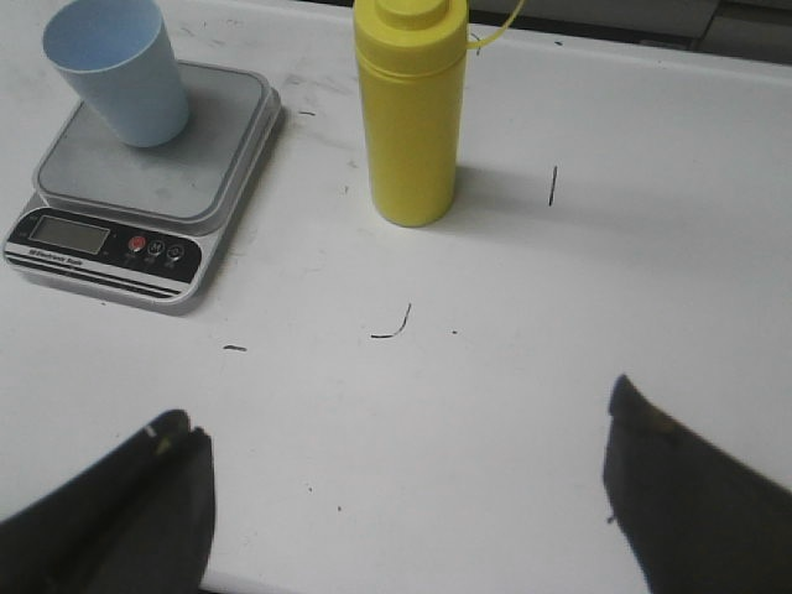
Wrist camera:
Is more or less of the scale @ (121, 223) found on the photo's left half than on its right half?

more

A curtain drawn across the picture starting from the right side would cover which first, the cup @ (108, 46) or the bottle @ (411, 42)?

the bottle

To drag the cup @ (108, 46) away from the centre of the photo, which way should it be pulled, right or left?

left

